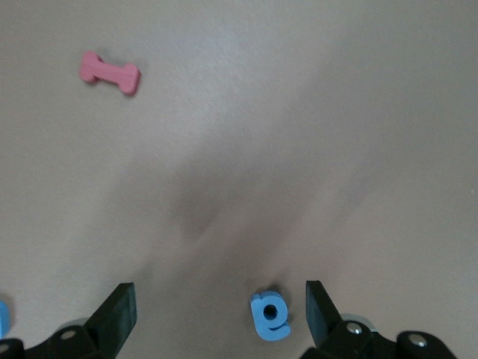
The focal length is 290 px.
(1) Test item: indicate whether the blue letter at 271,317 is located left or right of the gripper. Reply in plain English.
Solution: Right!
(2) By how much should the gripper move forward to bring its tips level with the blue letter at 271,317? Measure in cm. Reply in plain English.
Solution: Still 2.6 centimetres.
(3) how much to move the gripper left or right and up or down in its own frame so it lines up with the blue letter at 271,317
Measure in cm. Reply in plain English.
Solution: Move 3.2 centimetres to the right and 3.5 centimetres down.
